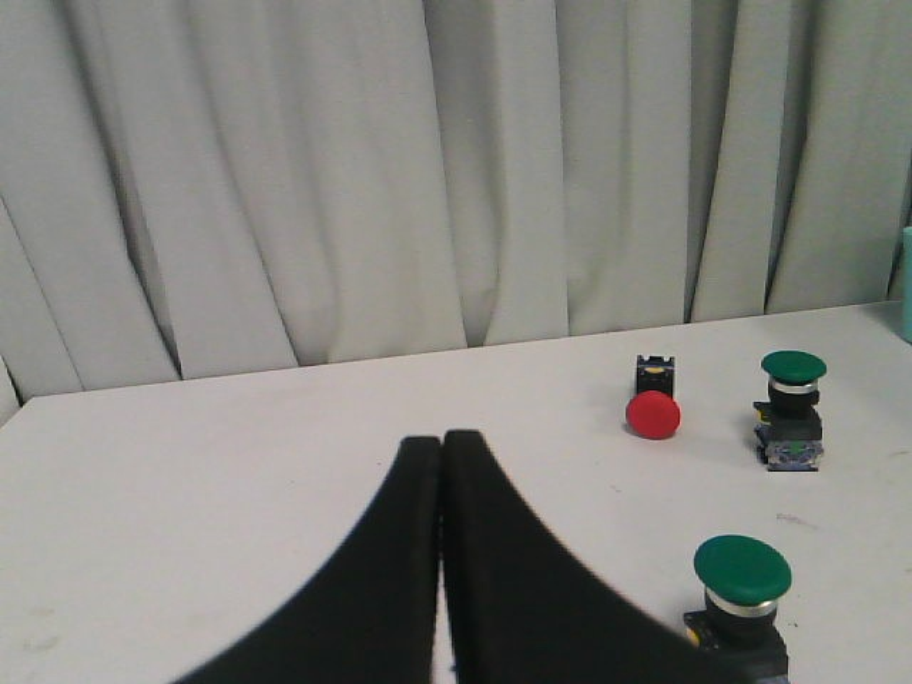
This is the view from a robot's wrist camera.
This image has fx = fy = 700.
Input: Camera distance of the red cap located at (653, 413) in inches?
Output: 20 inches.
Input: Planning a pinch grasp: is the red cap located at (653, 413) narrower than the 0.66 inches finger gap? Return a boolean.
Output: False
